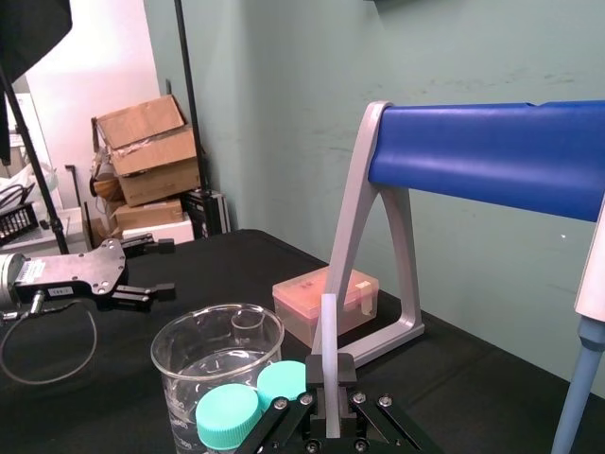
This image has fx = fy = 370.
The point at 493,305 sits 72 cm from the camera.
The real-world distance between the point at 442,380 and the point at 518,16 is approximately 55 cm.
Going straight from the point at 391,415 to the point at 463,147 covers 21 cm.
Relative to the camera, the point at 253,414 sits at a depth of 19 cm.
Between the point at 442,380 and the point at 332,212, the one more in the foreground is the point at 442,380.
